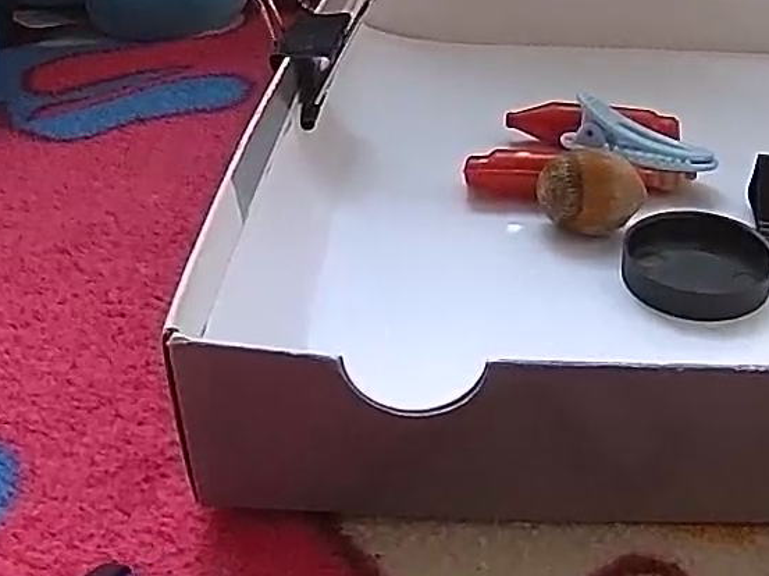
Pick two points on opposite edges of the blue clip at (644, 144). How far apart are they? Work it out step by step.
Actual span ≈ 3.4 cm
Edges: (582, 121), (710, 170)
Apparent span = √((710 - 582)² + (170 - 121)²) = 137 px
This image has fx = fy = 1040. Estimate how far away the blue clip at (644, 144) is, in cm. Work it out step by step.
Depth = focal length · actual span / apparent span = 1040 · 3.4 / 137 = 25.8 cm
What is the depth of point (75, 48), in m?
0.354
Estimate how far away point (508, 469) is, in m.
0.158
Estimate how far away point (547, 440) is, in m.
0.154
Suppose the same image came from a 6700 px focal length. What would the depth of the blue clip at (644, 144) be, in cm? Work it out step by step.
Depth = focal length · actual span / apparent span = 6700 · 3.4 / 137 = 166.3 cm
